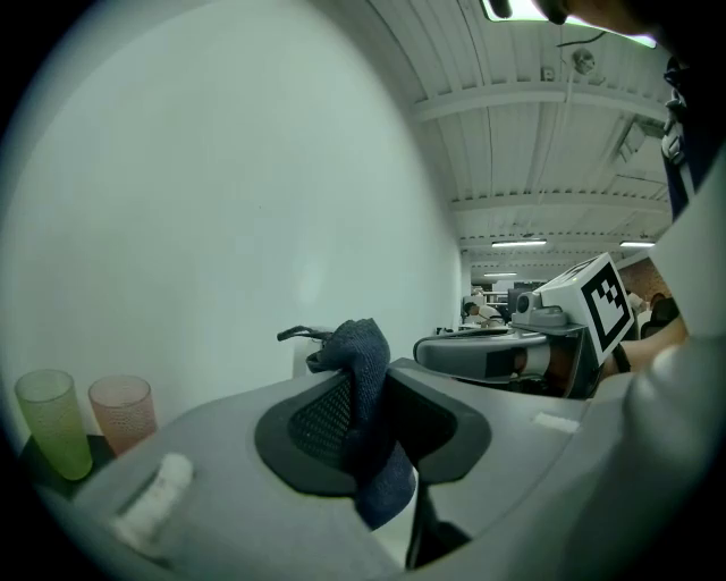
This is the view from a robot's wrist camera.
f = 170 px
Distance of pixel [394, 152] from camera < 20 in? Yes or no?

no

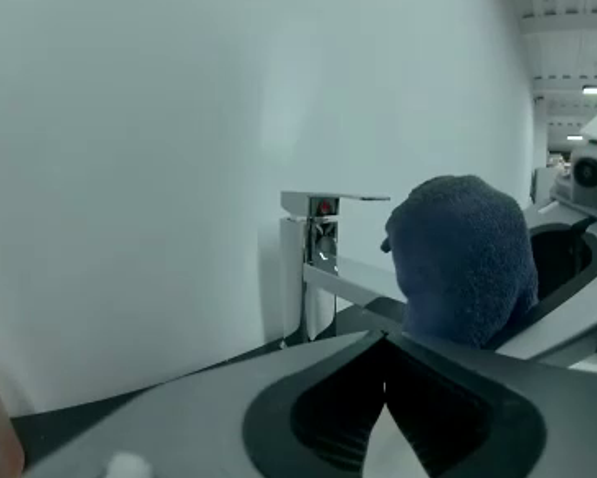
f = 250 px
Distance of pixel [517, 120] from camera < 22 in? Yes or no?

no

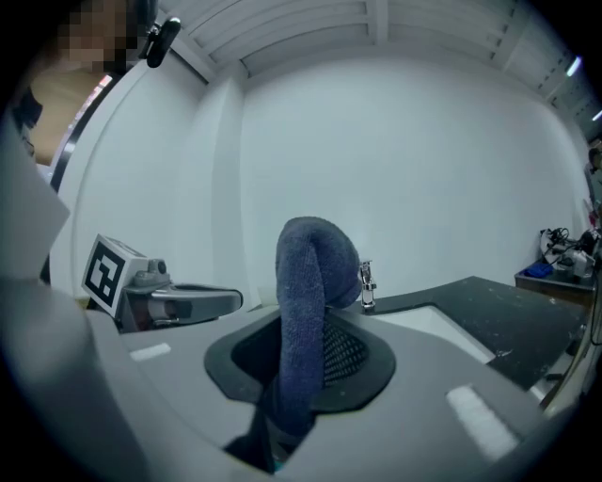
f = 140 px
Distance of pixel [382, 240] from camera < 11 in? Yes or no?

no

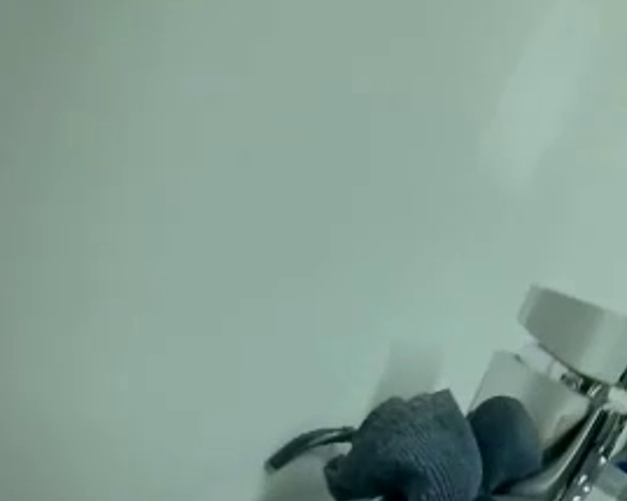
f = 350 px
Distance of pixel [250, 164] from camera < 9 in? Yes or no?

yes

